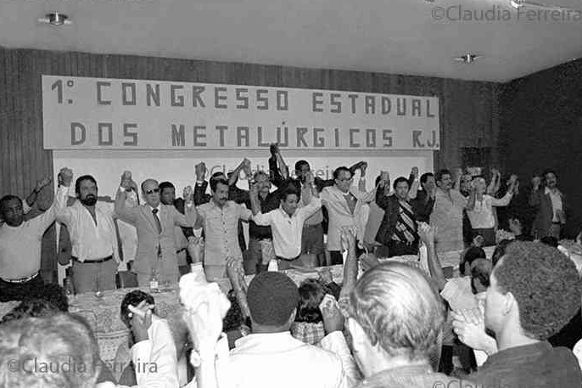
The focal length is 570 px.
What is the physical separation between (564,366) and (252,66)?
6316 mm

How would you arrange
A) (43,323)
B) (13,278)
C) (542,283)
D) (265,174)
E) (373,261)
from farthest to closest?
(265,174), (13,278), (373,261), (542,283), (43,323)

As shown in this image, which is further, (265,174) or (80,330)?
(265,174)

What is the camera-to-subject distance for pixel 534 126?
8.39m

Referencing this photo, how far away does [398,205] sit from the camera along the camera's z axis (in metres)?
5.72

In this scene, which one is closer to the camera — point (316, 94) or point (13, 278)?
point (13, 278)

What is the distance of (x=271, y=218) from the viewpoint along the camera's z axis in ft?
16.5

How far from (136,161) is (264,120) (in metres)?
1.64

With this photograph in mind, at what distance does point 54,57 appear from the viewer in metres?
6.05

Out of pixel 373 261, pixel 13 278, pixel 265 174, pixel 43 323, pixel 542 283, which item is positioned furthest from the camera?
pixel 265 174

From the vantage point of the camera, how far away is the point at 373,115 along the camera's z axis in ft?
25.8

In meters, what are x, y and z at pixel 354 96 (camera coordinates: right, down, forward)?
(0.87, -1.34, 7.76)

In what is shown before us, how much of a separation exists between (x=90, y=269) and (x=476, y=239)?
10.2ft

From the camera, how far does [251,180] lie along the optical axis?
6.36 metres

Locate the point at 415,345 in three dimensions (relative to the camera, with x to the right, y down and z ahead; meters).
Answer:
(0.22, 0.27, 1.01)

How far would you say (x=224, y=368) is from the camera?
1.10m

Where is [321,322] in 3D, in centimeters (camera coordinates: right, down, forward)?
(12, 50, 223)

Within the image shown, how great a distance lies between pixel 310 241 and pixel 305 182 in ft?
1.97

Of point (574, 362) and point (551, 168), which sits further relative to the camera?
point (551, 168)

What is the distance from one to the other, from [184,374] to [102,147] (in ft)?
14.5

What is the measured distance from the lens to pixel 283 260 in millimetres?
5057

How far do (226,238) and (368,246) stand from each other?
158 centimetres

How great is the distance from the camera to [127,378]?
2.03 m
